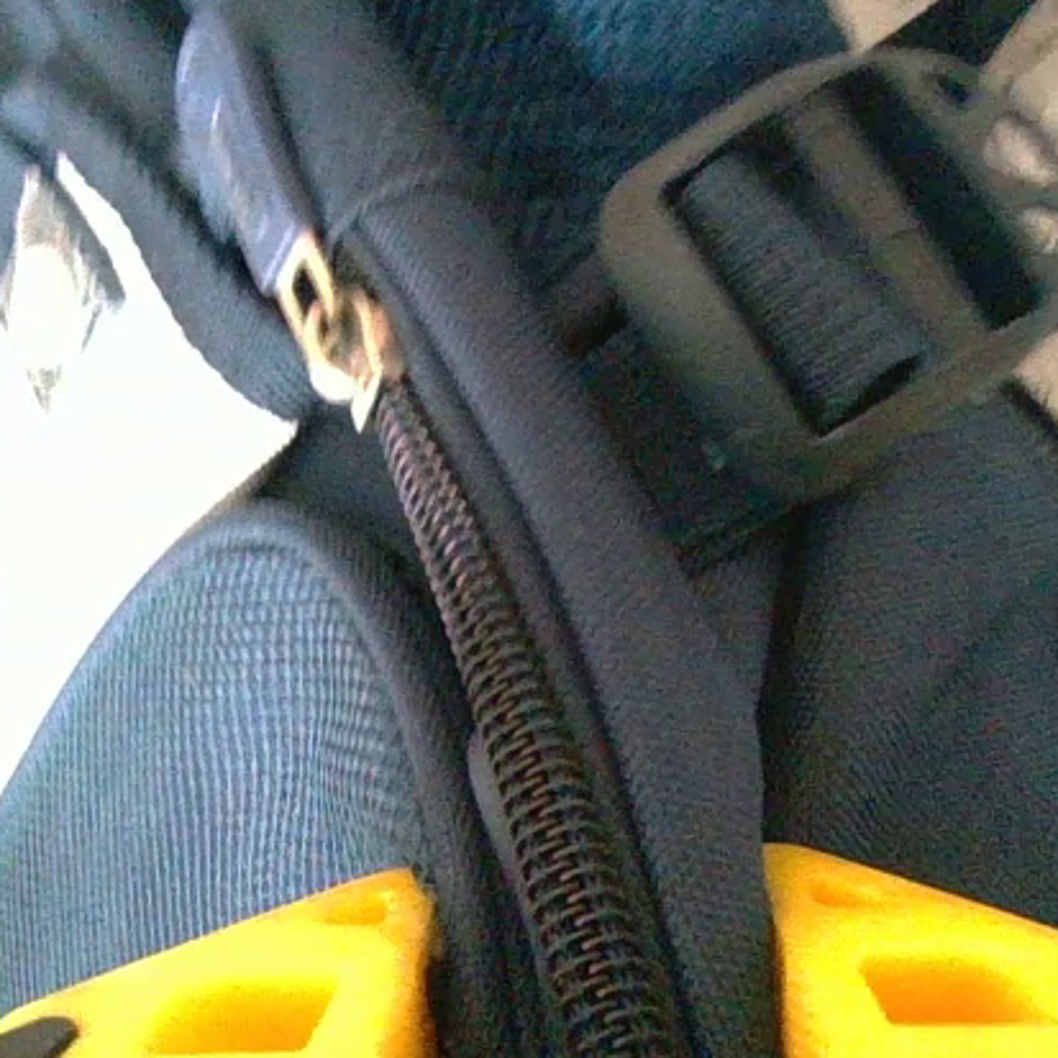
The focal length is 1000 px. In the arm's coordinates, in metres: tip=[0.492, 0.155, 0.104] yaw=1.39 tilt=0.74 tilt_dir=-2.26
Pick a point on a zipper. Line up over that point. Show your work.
Zipper: at (531, 774)
Spot straight below the gripper: (599, 895)
Error right in the picture ≈ 0.007 m (measured parallel to the ground, though from here the point appears left of the landing spot)
Error up in the picture ≈ 0.018 m
Picture right, in the arm's axes = (cos(yaw), sin(yaw)) = (cos(1.39), sin(1.39)) = (0.180, 0.984)
Picture up, in the arm's axes = (-sin(yaw), cos(yaw)) = (-0.984, 0.180)
Move = error right × picture right + error up × picture up = 0.007 × (0.180, 0.984) + 0.018 × (-0.984, 0.180) = (-0.016, 0.010) m
New position = tip + move = (0.492, 0.155) + (-0.016, 0.010) = (0.476, 0.165) m
Distance to move = √((-0.016)² + 0.010²) = 0.019 m
Lined up before moving (within 0.02 m)? 0.019 < 0.02, so yes
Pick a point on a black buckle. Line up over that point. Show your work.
Black buckle: at (892, 224)
Spot straight below the gripper: (599, 895)
Error right in the picture ≈ 0.019 m
Error up in the picture ≈ 0.061 m
Picture right, in the arm's axes = (cos(yaw), sin(yaw)) = (cos(1.39), sin(1.39)) = (0.180, 0.984)
Picture up, in the arm's axes = (-sin(yaw), cos(yaw)) = (-0.984, 0.180)
Move = error right × picture right + error up × picture up = 0.019 × (0.180, 0.984) + 0.061 × (-0.984, 0.180) = (-0.057, 0.030) m
New position = tip + move = (0.492, 0.155) + (-0.057, 0.030) = (0.435, 0.185) m
Distance to move = √((-0.057)² + 0.030²) = 0.064 m
Lined up before moving (within 0.02 m)? 0.064 ≥ 0.02, so no
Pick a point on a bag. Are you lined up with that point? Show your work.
Bag: at (198, 749)
Spot straight below the gripper: (599, 895)
Error right in the picture ≈ -0.044 m
Error up in the picture ≈ 0.009 m
Picture right, in the arm's axes = (cos(yaw), sin(yaw)) = (cos(1.39), sin(1.39)) = (0.180, 0.984)
Picture up, in the arm's axes = (-sin(yaw), cos(yaw)) = (-0.984, 0.180)
Move = error right × picture right + error up × picture up = -0.044 × (0.180, 0.984) + 0.009 × (-0.984, 0.180) = (-0.017, -0.042) m
New position = tip + move = (0.492, 0.155) + (-0.017, -0.042) = (0.475, 0.113) m
Distance to move = √((-0.017)² + (-0.042)²) = 0.045 m
Lined up (within 0.02 m)? 0.045 ≥ 0.02, so no
